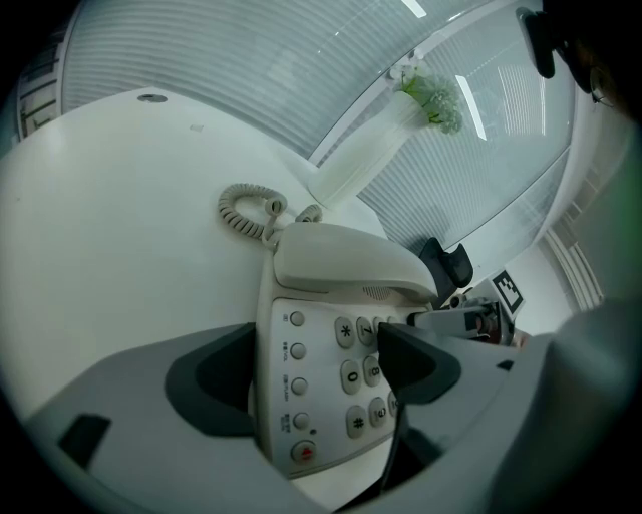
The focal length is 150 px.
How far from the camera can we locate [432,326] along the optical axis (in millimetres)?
114

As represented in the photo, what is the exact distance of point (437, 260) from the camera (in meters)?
0.77

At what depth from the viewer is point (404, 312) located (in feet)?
0.41

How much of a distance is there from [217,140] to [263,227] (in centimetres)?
18.5

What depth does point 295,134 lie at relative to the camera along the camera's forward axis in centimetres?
33.6

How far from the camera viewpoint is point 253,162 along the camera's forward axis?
8.05 inches

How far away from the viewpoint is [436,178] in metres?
0.47

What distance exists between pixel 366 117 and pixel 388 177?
0.708 feet

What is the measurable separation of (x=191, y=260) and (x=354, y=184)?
238 mm

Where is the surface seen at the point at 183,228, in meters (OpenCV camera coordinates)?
(-0.118, -0.023, 0.102)

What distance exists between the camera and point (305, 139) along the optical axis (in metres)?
0.35

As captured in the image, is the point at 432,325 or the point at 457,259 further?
the point at 457,259

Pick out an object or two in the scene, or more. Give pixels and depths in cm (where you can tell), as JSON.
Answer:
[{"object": "green plant", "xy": [436, 100]}, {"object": "keypad", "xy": [356, 380]}, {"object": "pale vase", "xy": [350, 167], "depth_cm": 21.7}, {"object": "small red button", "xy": [303, 453]}]

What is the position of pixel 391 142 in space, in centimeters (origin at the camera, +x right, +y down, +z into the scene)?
(10.3, -16.7, 17.9)

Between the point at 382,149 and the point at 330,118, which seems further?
the point at 330,118

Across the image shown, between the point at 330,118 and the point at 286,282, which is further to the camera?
the point at 330,118

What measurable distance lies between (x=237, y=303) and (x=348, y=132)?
1.503ft

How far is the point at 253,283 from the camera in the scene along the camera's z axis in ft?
0.41
